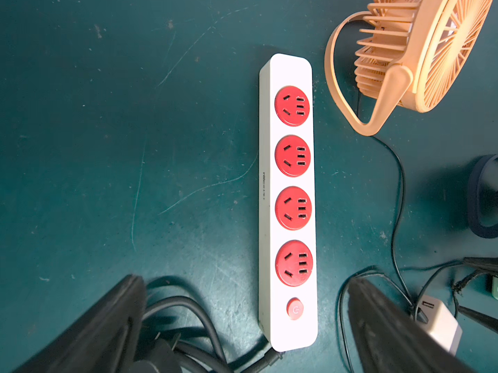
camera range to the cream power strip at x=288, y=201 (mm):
204
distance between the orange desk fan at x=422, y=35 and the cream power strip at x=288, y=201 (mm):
157
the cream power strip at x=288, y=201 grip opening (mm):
50
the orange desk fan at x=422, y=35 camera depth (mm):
174
